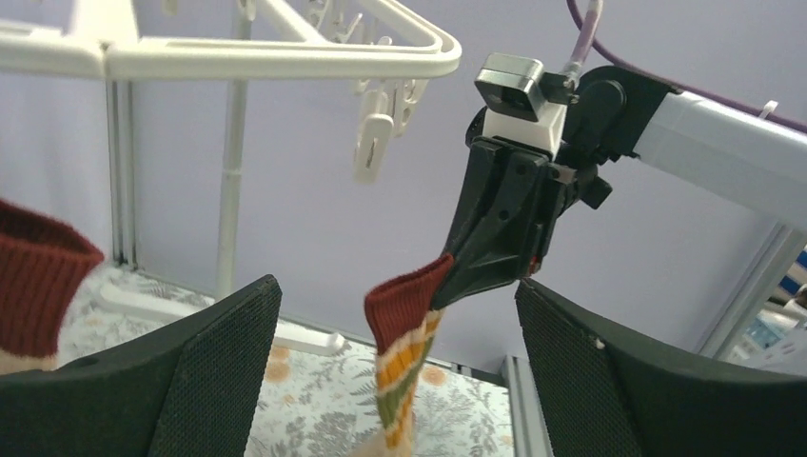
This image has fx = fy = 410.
The true length of the clip at (377,124), not its pixel size, is 5.7 cm.
In reality, the clip at (377,124) is 1.8 cm wide.
Measured in 3D, the distance from the clip at (377,124) to the banded sock at (402,319) is 11.9 cm.
